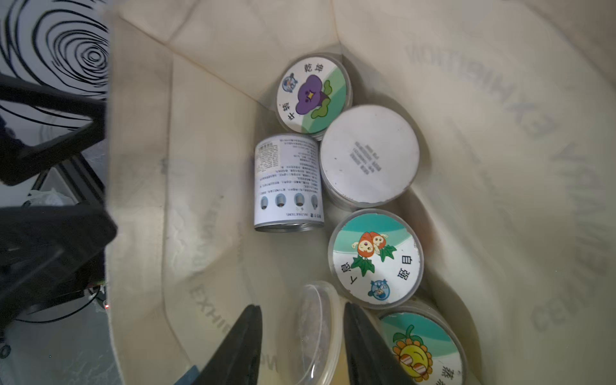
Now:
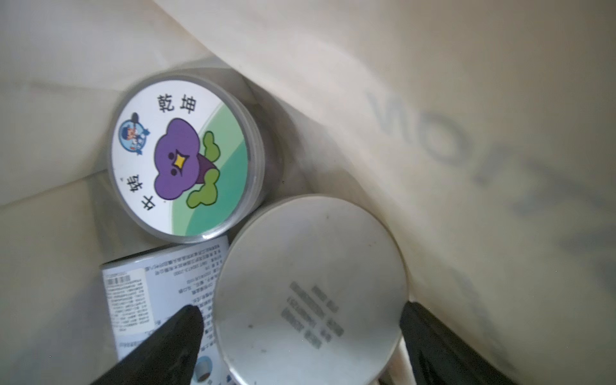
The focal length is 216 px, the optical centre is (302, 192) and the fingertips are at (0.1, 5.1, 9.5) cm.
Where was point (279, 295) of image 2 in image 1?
[349, 146]
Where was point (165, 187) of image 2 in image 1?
[301, 108]
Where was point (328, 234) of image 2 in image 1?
[375, 122]
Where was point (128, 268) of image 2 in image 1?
[272, 139]
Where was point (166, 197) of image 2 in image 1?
[301, 113]
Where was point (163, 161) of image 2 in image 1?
[302, 95]
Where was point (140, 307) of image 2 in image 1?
[275, 158]
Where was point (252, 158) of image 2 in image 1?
[348, 93]
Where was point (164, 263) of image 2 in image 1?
[289, 139]
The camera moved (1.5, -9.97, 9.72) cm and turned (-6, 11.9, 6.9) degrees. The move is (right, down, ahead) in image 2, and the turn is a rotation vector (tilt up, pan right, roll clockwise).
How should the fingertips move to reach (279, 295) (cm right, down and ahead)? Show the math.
Match in image 1: (349, 146)
Lens distortion: small, but non-square pixels can throw off triangulation
Depth ≈ 8.1 cm
Right of the camera ≈ -0.8 cm
Down from the camera ≈ 3.6 cm
Offset = (right, down, depth) - fingertips = (-0.8, 3.6, 8.1) - (0.1, 5.1, 9.5) = (-0.9, -1.5, -1.4) cm
Would the fingertips close on that exact spot? no
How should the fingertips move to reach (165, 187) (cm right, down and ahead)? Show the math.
Match in image 1: (301, 108)
Lens distortion: small, but non-square pixels can throw off triangulation
Depth ≈ 11.5 cm
Right of the camera = (x - centre x) * depth / focal length = (165 - 302) * 11.5 / 216 = -7.3 cm
Down from the camera = (y - centre y) * depth / focal length = (187 - 192) * 11.5 / 216 = -0.3 cm
Offset = (right, down, depth) - fingertips = (-7.3, -0.3, 11.5) - (0.1, 5.1, 9.5) = (-7.4, -5.4, 2.0) cm
Would the fingertips close on that exact spot? no
